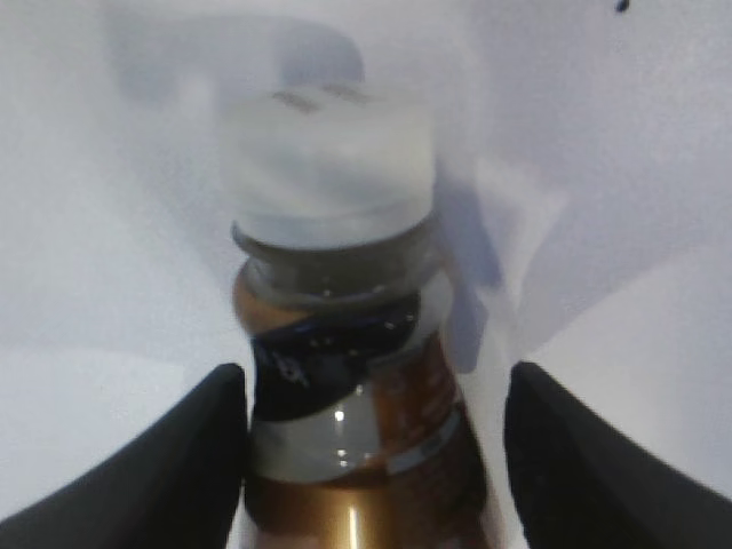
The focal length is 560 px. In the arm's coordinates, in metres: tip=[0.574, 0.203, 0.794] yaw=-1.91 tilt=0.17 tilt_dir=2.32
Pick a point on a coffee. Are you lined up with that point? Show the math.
Coffee: pixel (344, 400)
Where the gripper would land: (377, 404)
Offset right in the picture ≈ -0.004 m
Offset up in the picture ≈ 0.025 m
Picture right, in the arm's axes = (cos(yaw), sin(yaw)) = (cos(-1.91), sin(-1.91)) = (-0.333, -0.943)
Picture up, in the arm's axes = (-sin(yaw), cos(yaw)) = (0.943, -0.333)
Move = offset right × picture right + offset up × picture up = -0.004 × (-0.333, -0.943) + 0.025 × (0.943, -0.333) = (0.025, -0.005) m
New position = tip + move = (0.574, 0.203) + (0.025, -0.005) = (0.599, 0.198) m
Distance to move = √(0.025² + (-0.005)²) = 0.025 m
Lined up (within 0.02 m)? 0.025 ≥ 0.02, so no
